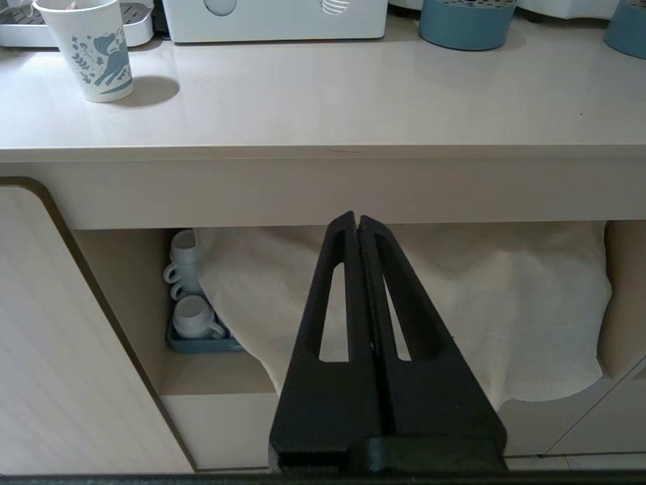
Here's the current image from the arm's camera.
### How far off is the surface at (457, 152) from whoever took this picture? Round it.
0.42 m.

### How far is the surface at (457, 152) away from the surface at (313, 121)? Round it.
0.14 m.

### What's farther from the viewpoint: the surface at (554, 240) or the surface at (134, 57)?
The surface at (554, 240).

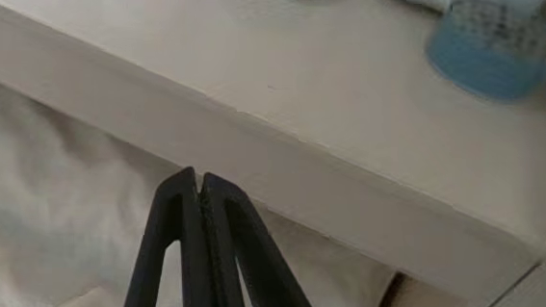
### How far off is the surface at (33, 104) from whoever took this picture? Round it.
0.90 m.

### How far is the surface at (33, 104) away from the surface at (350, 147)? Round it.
0.53 m.

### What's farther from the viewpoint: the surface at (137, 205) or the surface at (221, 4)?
The surface at (137, 205).

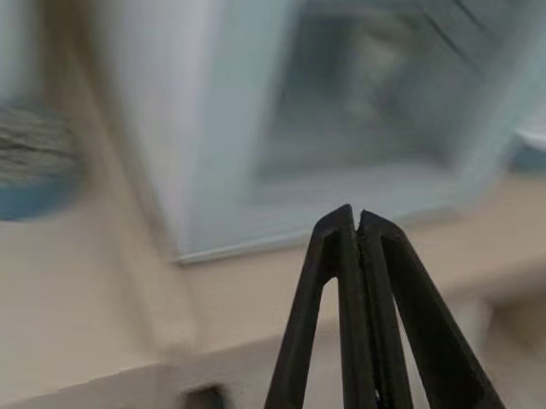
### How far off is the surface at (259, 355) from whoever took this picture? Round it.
0.62 m.

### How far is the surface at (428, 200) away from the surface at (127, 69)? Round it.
0.36 m.

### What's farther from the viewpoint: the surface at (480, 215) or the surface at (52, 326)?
The surface at (480, 215).

